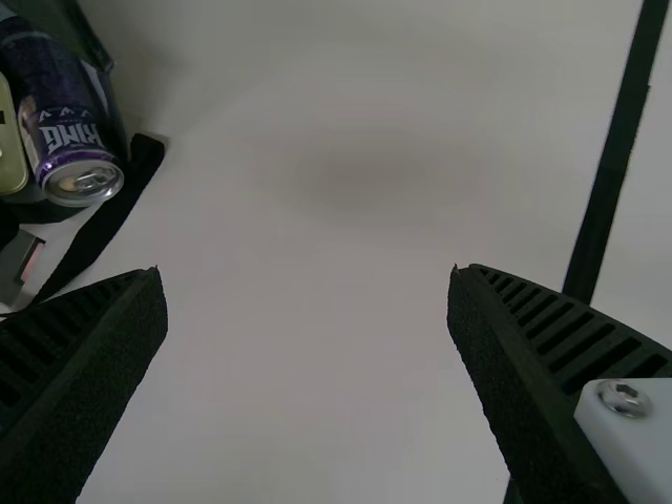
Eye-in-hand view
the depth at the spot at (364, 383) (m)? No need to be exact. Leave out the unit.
0.28
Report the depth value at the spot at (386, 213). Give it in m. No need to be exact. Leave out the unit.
0.30
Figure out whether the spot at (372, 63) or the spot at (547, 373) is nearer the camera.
spot at (547, 373)
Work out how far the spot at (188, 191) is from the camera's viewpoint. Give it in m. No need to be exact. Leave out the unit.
0.33
